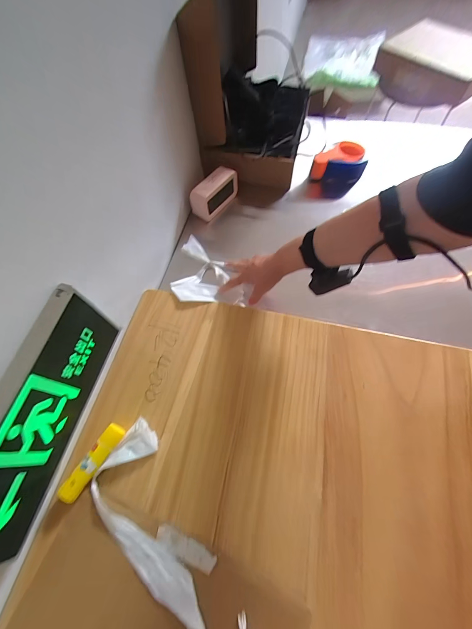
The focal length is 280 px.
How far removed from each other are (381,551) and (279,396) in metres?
0.257

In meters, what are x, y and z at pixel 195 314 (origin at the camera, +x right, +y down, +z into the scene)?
(-0.084, 0.000, 0.564)

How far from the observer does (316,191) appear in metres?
0.836

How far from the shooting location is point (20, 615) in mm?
417

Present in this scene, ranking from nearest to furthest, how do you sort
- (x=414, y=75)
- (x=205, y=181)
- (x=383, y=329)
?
(x=383, y=329) → (x=205, y=181) → (x=414, y=75)

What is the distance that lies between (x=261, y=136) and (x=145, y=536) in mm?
925

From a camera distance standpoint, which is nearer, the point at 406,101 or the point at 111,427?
the point at 111,427

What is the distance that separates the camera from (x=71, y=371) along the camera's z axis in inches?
15.48

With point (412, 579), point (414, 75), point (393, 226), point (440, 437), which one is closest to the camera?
point (393, 226)

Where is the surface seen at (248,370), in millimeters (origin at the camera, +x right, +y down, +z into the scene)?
(23, 106, 527)

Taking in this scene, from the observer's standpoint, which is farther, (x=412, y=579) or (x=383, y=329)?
(x=383, y=329)

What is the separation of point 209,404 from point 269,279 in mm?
259

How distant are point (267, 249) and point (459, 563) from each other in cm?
87.7

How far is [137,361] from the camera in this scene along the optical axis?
0.528 meters

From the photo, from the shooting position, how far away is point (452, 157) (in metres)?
1.113

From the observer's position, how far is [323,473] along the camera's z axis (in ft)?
1.450

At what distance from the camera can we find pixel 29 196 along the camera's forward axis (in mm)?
695

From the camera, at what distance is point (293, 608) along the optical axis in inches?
14.31

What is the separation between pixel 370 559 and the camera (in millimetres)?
393

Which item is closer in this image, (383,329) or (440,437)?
(440,437)

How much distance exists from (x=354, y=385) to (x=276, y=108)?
759mm

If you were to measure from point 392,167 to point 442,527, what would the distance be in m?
1.230

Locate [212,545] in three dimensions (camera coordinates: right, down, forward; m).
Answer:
(-0.035, 0.336, 0.400)
